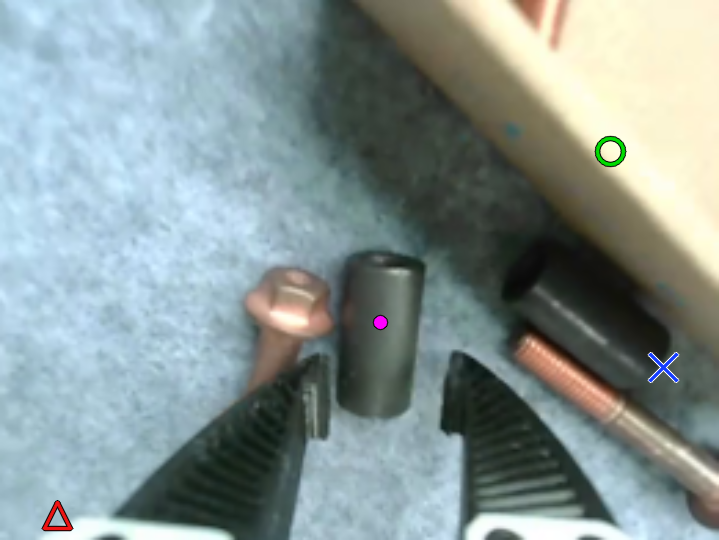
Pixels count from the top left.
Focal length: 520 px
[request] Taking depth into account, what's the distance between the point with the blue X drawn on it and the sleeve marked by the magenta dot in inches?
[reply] The Euclidean distance from the point with the blue X drawn on it to the sleeve marked by the magenta dot measures 2.9 inches.
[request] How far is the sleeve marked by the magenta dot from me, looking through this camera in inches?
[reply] The distance between the camera and the sleeve marked by the magenta dot comes out to 4.3 inches.
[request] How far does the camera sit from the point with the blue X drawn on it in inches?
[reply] The point with the blue X drawn on it appears at a camera distance of 5.0 inches.
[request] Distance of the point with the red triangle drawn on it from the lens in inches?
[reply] The point with the red triangle drawn on it lies at roughly 5.5 inches from the camera.
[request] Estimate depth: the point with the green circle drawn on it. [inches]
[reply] The estimated depth of the point with the green circle drawn on it from the camera is 2.6 inches.
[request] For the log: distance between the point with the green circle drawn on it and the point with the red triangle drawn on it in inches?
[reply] The point with the red triangle drawn on it lies at a distance from the point with the green circle drawn on it of about 6.2 inches.
